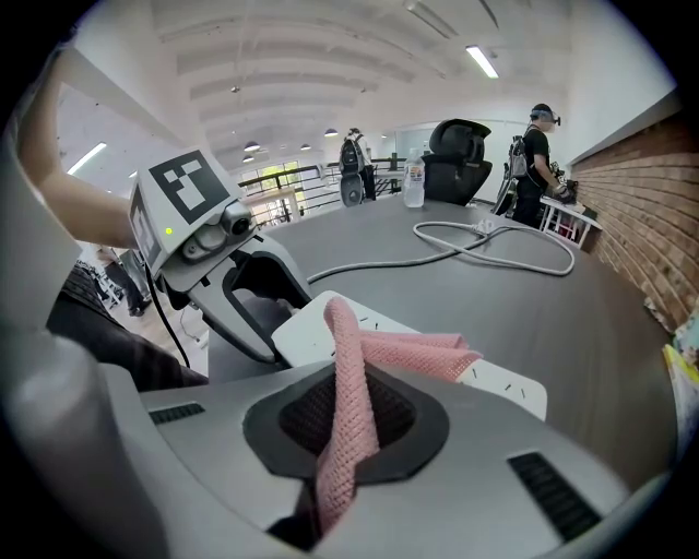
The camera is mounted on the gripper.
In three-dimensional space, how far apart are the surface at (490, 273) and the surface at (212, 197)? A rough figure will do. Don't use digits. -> Thirty-six centimetres.
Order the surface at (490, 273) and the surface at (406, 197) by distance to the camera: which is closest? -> The surface at (490, 273).
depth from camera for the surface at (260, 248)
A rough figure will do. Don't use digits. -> Sixteen centimetres.
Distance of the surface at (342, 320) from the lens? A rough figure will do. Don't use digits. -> Eleven centimetres.
